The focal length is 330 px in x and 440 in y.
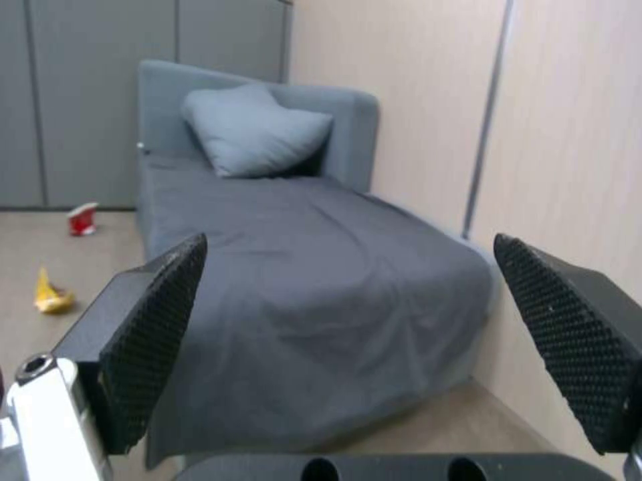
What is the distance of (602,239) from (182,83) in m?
1.599

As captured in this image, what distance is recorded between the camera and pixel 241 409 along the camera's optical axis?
47.3 centimetres

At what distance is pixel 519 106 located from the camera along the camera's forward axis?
2.577ft

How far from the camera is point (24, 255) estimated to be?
1.161 meters

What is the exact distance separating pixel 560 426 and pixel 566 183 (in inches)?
16.76

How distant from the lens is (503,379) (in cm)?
86.9

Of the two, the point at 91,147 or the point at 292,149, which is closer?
the point at 292,149

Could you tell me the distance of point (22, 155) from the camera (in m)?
1.442

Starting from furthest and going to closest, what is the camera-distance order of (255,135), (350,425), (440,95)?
(255,135) → (440,95) → (350,425)

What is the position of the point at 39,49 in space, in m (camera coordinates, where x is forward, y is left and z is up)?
(1.384, 1.196, 0.614)

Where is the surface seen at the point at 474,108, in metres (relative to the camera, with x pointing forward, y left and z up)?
(0.890, -0.423, 0.272)

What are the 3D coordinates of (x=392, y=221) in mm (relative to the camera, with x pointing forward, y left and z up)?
(933, -205, 41)

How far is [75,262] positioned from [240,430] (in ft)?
3.419

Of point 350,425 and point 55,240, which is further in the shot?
point 55,240

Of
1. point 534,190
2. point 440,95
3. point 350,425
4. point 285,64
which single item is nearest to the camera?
point 350,425

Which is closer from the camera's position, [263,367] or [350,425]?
[263,367]

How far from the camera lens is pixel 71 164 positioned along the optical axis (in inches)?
60.40

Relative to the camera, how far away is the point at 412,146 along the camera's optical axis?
109.8cm

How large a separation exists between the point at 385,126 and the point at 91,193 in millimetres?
1437

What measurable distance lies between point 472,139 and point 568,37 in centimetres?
26.6

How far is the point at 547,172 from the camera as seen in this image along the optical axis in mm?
743

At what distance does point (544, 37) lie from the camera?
2.389 ft

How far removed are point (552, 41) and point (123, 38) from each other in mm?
1681
